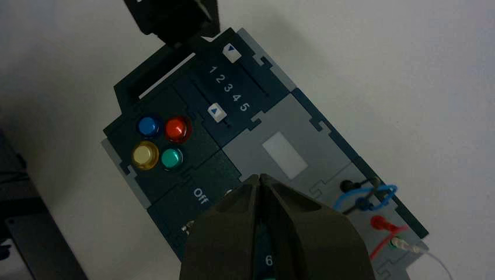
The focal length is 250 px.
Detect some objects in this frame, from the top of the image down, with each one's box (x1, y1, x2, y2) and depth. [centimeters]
- blue push button: [138, 117, 160, 137]; 28.2 cm
- red push button: [165, 117, 191, 143]; 27.6 cm
- yellow push button: [133, 141, 159, 170]; 27.8 cm
- green push button: [161, 148, 183, 169]; 27.2 cm
- red probe plug: [369, 215, 408, 260]; 24.3 cm

